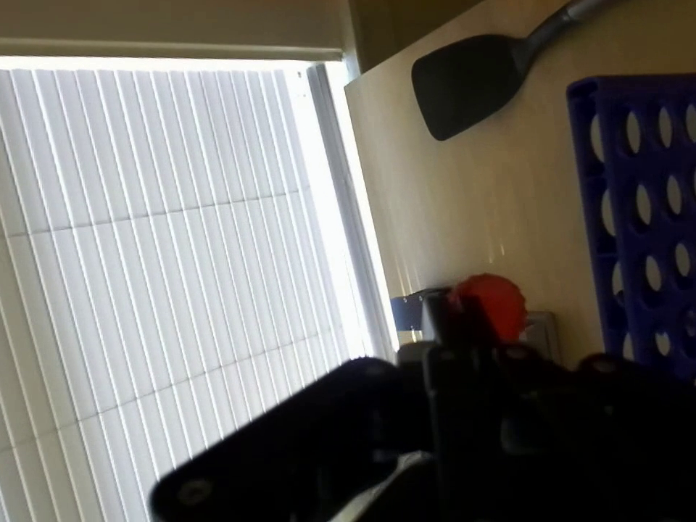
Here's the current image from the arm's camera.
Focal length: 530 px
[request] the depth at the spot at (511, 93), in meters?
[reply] 0.546m.
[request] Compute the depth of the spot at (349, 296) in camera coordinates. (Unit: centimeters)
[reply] 83.5cm.
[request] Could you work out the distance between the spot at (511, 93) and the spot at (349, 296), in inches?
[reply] 15.9in.
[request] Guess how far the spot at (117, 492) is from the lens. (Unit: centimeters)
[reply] 63.7cm.
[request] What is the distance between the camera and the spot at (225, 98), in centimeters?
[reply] 74.4cm.
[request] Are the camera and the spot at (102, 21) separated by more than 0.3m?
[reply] Yep.
